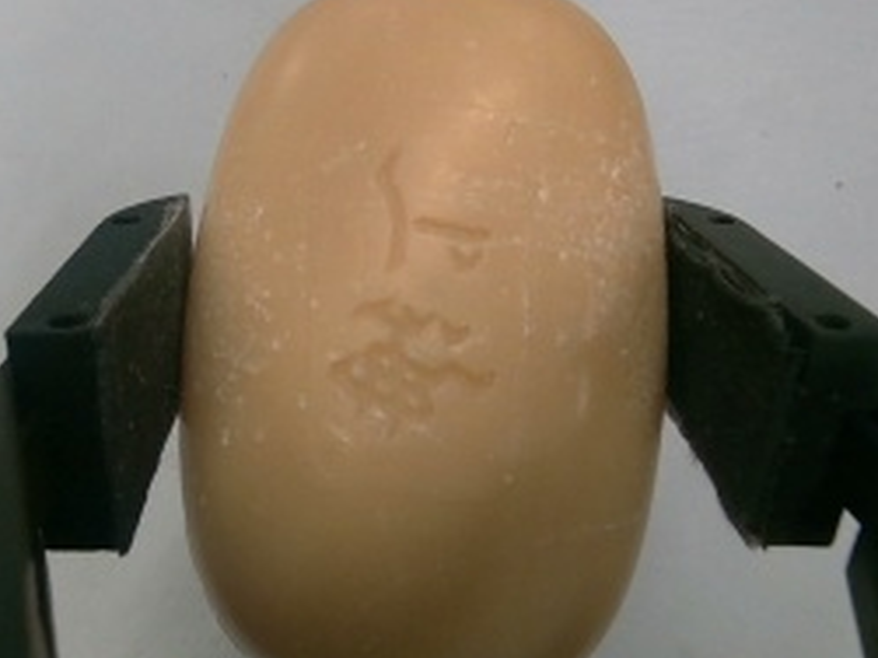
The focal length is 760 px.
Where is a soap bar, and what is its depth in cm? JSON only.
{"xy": [425, 365], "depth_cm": 7.7}
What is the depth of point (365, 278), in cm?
7.9
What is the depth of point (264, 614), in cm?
8.1
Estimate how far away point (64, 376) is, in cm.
7.1
